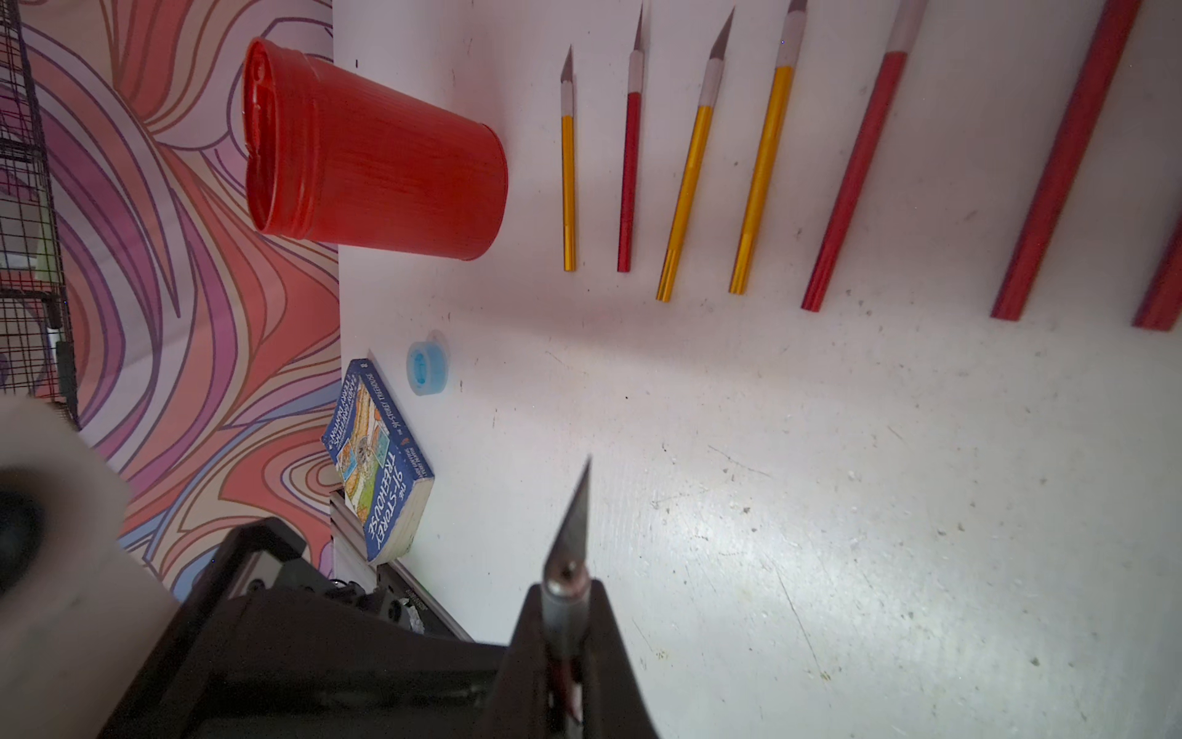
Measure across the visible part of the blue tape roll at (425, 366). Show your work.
Physical size ≈ 5.0 cm
Opposite edges: (424, 341), (430, 394)
Size in pixels = sqrt((430 - 424)^2 + (394 - 341)^2) = 53 px
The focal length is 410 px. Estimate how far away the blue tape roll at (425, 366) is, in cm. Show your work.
Distance from the camera = focal length * physical size / size in pixels = 410 * 5.0 / 53 = 38.7 cm
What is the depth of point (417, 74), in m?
0.417
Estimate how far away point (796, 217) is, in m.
0.192
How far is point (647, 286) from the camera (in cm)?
24.9
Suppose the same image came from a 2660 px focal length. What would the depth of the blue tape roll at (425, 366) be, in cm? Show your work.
Distance from the camera = focal length * physical size / size in pixels = 2660 * 5.0 / 53 = 250.9 cm
